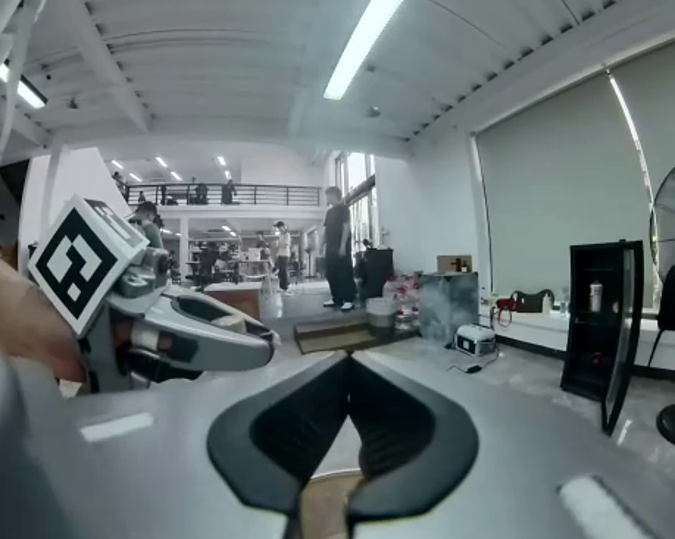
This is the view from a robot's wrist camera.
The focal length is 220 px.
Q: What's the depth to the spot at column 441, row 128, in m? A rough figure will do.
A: about 2.39 metres
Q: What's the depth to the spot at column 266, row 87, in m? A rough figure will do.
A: about 1.87 metres
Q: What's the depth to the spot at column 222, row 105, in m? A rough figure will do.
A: about 2.07 metres
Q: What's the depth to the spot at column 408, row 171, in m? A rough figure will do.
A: about 3.32 metres
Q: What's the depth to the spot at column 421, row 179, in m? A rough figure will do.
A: about 3.05 metres
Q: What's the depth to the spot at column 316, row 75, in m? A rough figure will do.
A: about 1.72 metres
